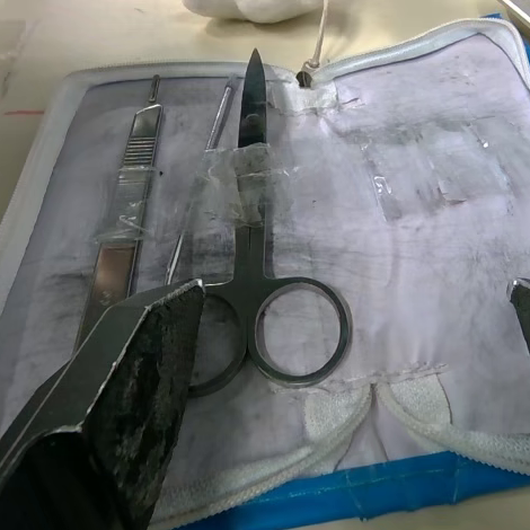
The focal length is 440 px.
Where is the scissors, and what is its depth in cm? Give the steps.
Pixel: (250, 290)
Edge pixels: (206, 294), (350, 317)
Apparent size = √((350 - 206)² + (317 - 294)²) = 146 px
True size ≈ 3.3 cm
Distance from the camera = focal length · true size / apparent size = 440 · 3.3 / 146 = 9.9 cm
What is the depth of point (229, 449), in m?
0.08
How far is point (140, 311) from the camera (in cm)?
7.5
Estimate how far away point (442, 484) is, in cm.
7.6
